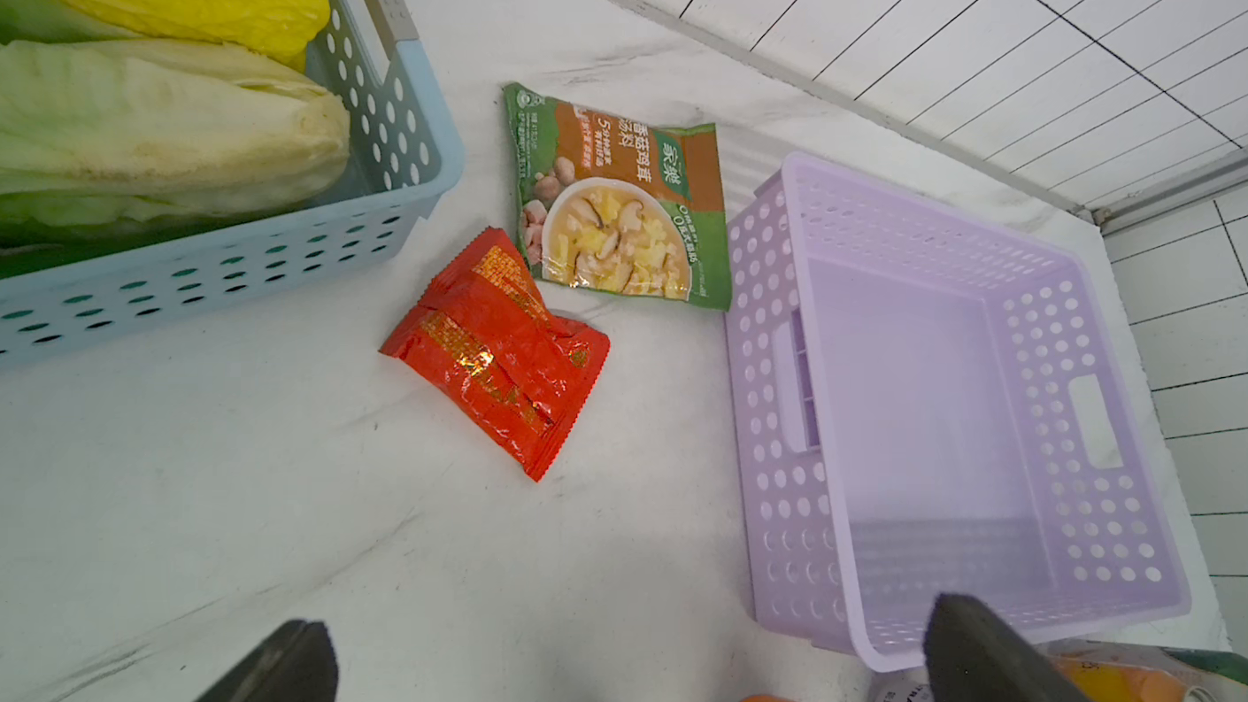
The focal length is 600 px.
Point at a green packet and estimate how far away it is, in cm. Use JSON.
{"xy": [618, 202], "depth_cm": 36.6}
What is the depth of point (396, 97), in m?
0.256
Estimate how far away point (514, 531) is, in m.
0.291
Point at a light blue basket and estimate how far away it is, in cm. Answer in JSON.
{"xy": [86, 312], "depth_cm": 20.4}
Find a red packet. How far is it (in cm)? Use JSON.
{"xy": [498, 349], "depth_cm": 29.0}
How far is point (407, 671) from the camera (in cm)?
25.2
